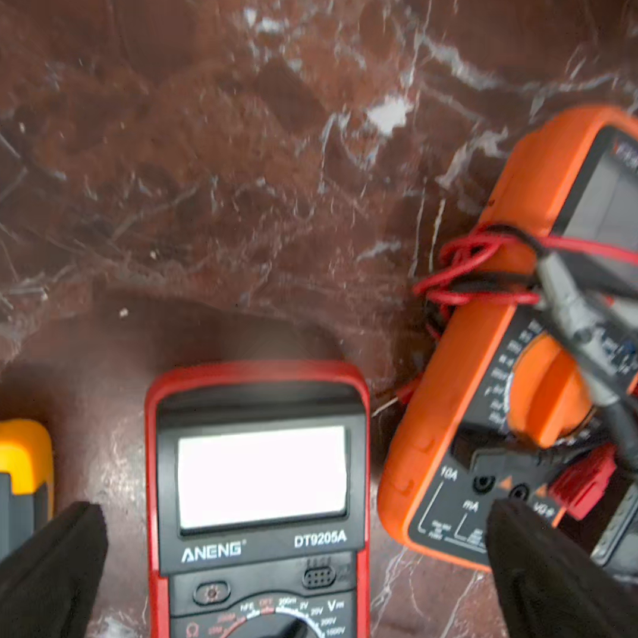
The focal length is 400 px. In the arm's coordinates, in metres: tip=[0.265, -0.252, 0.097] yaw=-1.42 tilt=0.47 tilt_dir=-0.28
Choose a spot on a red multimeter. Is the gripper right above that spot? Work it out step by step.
Red multimeter: at (255, 429)
Where the gripper would land: (265, 434)
Offset right in the image ≈ -0.004 m
Offset up in the image ≈ 0.003 m
Image right, in the arm's axes = (cos(yaw), sin(yaw)) = (cos(-1.42), sin(-1.42)) = (0.150, -0.989)
Image up, in the arm's axes = (-sin(yaw), cos(yaw)) = (0.989, 0.150)
Move = offset right × image right + offset up × image up = -0.004 × (0.150, -0.989) + 0.003 × (0.989, 0.150) = (0.002, 0.004) m
Goal = tip + move = (0.265, -0.252) + (0.002, 0.004) = (0.267, -0.248) m
Distance to move = √(0.002² + 0.004²) = 0.004 m
Lined up (within 0.02 m)? 0.004 < 0.02, so yes
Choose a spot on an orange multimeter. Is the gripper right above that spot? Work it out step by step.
Orange multimeter: at (596, 179)
Where the gripper would land: (265, 434)
Offset right in the image ≈ 0.115 m
Offset up in the image ≈ 0.086 m
Image right, in the arm's axes = (cos(yaw), sin(yaw)) = (cos(-1.42), sin(-1.42)) = (0.150, -0.989)
Image up, in the arm's axes = (-sin(yaw), cos(yaw)) = (0.989, 0.150)
Move = offset right × image right + offset up × image up = 0.115 × (0.150, -0.989) + 0.086 × (0.989, 0.150) = (0.102, -0.101) m
Goal = tip + move = (0.265, -0.252) + (0.102, -0.101) = (0.367, -0.353) m
Distance to move = √(0.102² + (-0.101)²) = 0.144 m
Lined up (within 0.02 m)? 0.144 ≥ 0.02, so no
